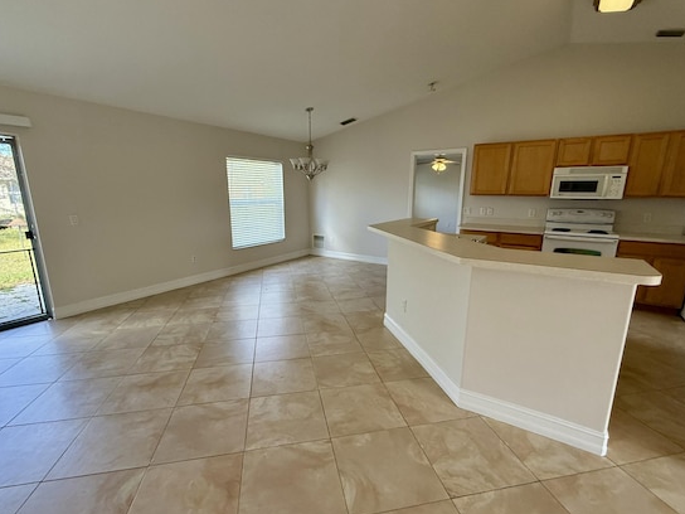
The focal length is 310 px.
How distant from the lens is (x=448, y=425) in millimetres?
2009

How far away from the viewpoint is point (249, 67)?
11.5 feet

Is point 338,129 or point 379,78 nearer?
point 379,78

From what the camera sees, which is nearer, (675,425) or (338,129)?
(675,425)

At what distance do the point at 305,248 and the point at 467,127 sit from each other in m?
4.11

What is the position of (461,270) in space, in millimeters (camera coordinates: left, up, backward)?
(-805, -95, -2124)

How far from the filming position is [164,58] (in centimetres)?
309

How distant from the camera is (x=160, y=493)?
154 cm

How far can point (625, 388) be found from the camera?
2.39m

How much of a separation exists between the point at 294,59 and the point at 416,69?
1754mm

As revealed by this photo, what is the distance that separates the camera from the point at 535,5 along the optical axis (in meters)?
3.36

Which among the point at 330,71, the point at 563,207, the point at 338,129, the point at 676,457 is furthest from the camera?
the point at 338,129

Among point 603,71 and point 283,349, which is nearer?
point 283,349

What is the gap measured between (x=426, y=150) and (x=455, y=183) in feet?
8.83

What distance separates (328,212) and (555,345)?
5.61 m

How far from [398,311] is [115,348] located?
2.85 metres

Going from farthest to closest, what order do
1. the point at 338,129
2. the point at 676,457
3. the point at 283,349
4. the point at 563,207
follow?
1. the point at 338,129
2. the point at 563,207
3. the point at 283,349
4. the point at 676,457

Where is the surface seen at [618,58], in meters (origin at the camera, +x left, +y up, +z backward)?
(-3.53, 2.53, -4.13)

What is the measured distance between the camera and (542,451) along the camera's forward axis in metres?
1.81

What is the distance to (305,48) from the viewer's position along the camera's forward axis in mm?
3339

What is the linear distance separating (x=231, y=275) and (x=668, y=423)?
5.61 m

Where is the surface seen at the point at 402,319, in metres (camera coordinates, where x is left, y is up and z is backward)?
(-0.61, -0.65, -3.18)

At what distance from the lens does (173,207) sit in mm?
4722
